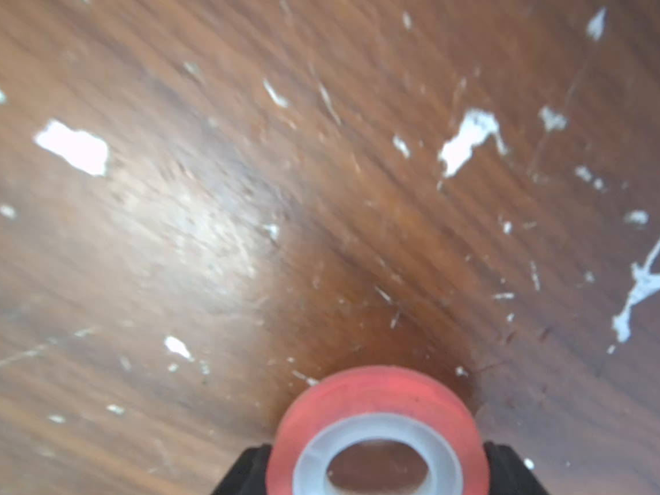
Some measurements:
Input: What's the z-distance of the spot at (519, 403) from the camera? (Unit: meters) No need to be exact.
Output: 0.10 m
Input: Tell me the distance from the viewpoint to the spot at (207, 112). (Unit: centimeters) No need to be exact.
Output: 8 cm
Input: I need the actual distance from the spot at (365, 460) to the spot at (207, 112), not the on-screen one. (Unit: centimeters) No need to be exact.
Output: 9 cm
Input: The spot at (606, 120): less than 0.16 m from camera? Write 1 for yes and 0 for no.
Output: 1
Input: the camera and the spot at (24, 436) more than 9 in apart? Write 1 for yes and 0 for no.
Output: 0
